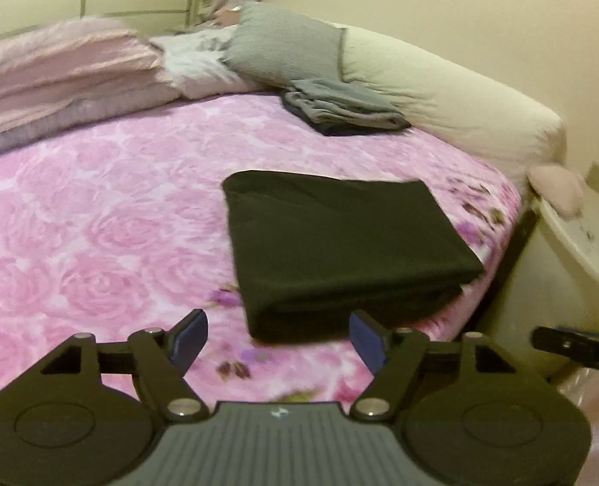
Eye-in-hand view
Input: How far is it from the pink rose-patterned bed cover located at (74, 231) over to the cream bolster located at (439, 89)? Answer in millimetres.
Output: It's about 1055 millimetres.
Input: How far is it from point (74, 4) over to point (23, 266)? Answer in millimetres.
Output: It's about 2112 millimetres.
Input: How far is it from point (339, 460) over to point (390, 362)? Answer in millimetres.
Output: It's about 38 millimetres.
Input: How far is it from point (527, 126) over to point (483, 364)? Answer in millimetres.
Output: It's about 994 millimetres.
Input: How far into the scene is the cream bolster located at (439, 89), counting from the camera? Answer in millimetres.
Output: That's 887 millimetres.
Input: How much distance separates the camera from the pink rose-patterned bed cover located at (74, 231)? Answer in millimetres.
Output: Looks like 358 millimetres.
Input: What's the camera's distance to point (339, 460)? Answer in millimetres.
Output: Close to 46 millimetres.
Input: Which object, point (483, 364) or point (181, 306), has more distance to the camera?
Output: I'd go with point (181, 306).
